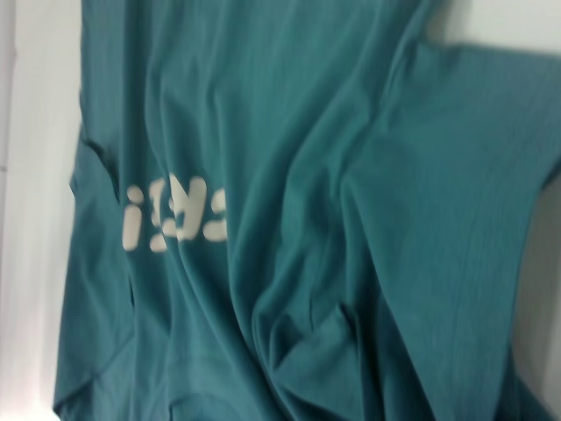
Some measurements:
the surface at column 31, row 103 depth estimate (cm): 77.9
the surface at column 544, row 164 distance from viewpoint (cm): 18.6
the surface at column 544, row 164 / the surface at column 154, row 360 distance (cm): 31.2
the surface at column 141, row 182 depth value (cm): 43.9
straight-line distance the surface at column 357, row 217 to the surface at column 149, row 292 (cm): 22.0
